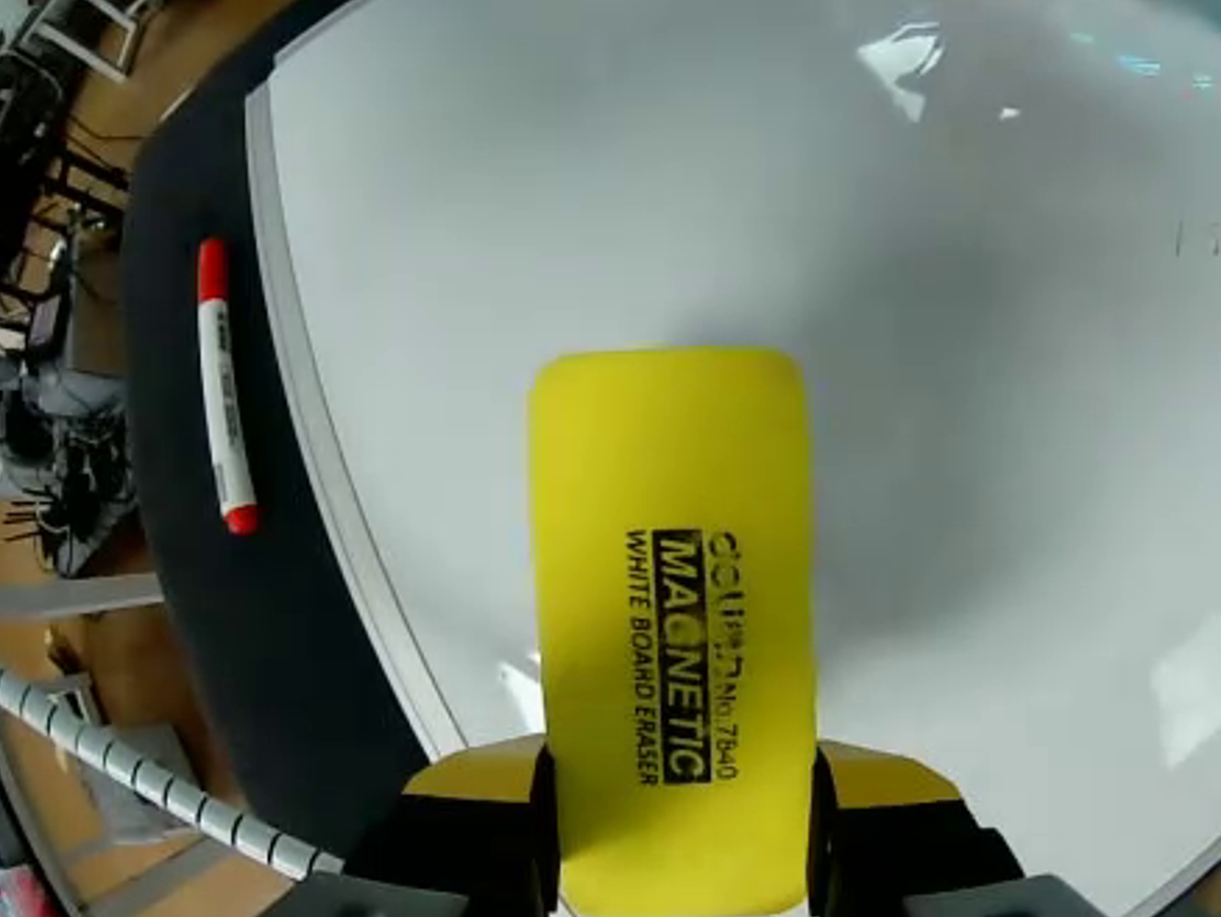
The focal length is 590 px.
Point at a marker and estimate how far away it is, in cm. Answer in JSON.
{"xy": [213, 257], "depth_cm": 19.2}
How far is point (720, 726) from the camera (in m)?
0.089
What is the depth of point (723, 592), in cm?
9.3
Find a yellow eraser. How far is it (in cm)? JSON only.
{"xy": [673, 452], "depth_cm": 9.3}
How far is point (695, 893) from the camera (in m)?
0.086
